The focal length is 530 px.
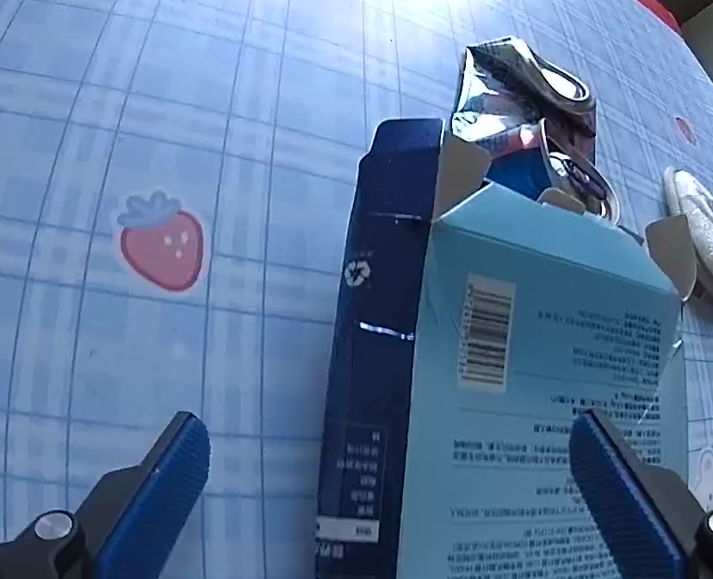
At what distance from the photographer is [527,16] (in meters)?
0.291

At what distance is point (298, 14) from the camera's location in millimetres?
198

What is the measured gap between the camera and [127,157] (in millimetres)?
145

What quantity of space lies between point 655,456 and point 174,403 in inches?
6.07

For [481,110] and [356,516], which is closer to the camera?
[356,516]

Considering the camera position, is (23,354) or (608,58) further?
(608,58)

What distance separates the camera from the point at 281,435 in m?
0.141

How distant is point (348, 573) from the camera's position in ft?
0.376

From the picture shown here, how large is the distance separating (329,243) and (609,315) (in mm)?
95

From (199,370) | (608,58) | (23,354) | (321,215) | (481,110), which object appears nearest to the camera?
(23,354)

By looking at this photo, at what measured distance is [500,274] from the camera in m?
0.150

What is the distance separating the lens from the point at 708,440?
9.42 inches

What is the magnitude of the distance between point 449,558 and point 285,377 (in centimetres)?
6.7

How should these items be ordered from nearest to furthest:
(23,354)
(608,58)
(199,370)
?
1. (23,354)
2. (199,370)
3. (608,58)

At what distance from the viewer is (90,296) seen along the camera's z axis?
0.422ft

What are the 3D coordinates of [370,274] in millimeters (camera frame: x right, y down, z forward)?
(4, -4, 138)

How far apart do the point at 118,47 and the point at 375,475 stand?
15.6cm

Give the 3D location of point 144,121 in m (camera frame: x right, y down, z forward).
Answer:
(-0.067, -0.052, 0.151)

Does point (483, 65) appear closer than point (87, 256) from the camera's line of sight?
No

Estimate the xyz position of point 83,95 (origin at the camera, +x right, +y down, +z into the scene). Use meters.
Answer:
(-0.087, -0.060, 0.144)

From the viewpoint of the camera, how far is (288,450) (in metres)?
0.140

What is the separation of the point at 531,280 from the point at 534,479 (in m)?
0.059

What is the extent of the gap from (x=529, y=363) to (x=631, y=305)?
0.164 feet
